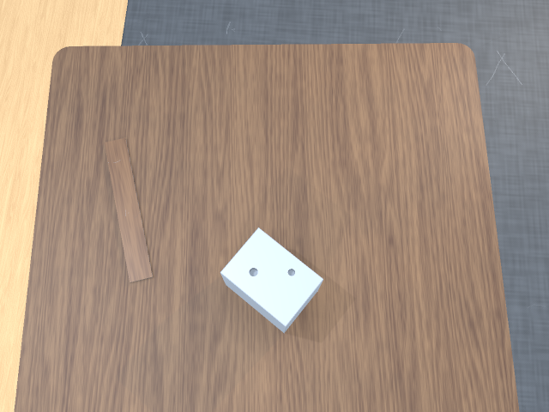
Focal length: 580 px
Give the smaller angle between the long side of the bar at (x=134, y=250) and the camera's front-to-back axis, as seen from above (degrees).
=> Roughly 15 degrees
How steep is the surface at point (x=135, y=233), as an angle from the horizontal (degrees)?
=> Roughly 0 degrees
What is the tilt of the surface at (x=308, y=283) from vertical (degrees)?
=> Roughly 90 degrees
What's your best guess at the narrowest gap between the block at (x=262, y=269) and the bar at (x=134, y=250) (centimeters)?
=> Roughly 6 cm
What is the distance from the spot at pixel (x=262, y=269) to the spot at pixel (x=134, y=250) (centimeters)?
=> Roughly 13 cm
